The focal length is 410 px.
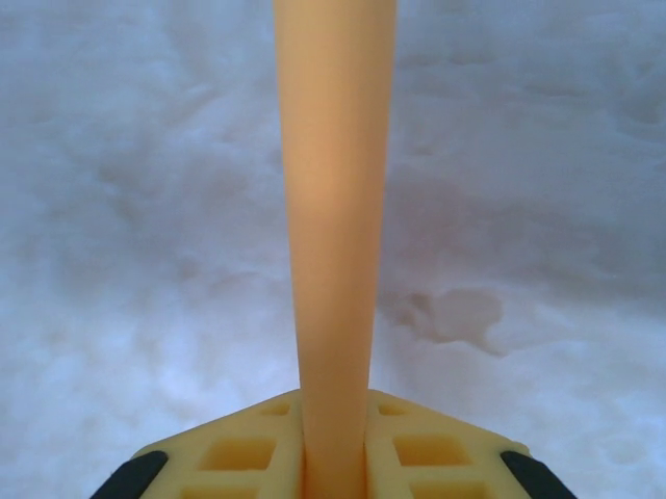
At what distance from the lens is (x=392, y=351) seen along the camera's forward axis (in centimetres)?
19.0

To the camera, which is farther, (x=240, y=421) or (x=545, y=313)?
(x=545, y=313)

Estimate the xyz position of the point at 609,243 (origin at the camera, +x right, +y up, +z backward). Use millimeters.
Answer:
(110, 4, -161)

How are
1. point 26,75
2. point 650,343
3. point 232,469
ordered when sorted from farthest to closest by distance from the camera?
1. point 26,75
2. point 650,343
3. point 232,469

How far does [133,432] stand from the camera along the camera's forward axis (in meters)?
0.24

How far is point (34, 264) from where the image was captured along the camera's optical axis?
0.28 m

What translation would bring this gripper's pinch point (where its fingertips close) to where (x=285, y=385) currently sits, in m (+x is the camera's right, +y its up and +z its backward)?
(-0.025, -0.031, -0.115)

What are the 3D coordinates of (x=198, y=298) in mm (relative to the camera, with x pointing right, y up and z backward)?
(-76, -25, -231)

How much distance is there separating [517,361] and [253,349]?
128 millimetres

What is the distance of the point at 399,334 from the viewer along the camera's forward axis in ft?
0.62

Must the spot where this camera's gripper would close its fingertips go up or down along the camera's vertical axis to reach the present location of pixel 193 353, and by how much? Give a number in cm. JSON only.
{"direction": "down", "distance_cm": 2.1}

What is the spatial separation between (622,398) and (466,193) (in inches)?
3.99

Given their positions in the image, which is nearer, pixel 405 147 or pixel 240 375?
pixel 405 147

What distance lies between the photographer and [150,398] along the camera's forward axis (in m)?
0.24

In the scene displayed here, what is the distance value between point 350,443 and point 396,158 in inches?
5.98

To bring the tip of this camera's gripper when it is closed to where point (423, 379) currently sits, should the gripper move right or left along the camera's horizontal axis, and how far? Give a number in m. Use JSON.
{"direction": "right", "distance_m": 0.040}

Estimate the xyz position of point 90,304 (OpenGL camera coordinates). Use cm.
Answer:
(-15.6, -3.2, -26.1)

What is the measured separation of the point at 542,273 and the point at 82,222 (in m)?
0.27

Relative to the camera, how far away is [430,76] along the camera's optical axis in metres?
0.19

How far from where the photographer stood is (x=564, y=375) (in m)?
0.16

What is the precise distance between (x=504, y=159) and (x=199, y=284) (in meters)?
0.17

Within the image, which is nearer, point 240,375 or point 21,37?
point 240,375

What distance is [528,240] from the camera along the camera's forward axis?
17.2cm

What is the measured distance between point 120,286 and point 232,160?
10.8 cm

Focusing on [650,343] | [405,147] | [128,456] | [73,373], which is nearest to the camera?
[650,343]

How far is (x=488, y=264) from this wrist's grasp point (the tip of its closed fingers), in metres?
0.11

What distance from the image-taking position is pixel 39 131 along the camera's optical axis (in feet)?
0.95
